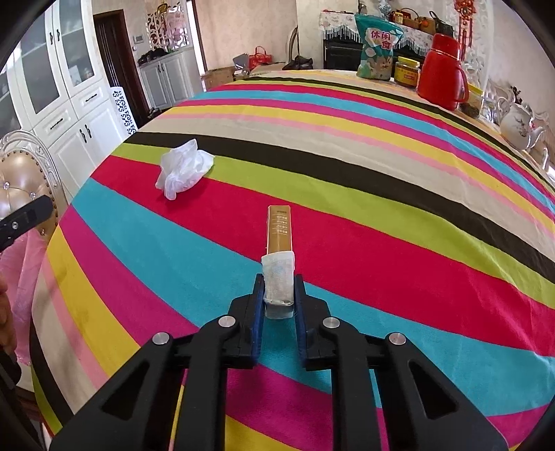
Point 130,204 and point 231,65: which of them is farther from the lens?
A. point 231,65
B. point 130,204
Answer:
A
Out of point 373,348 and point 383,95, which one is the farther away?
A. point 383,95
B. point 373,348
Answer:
A
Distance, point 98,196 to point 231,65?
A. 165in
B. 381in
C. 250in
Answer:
A
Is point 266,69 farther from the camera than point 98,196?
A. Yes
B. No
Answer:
A
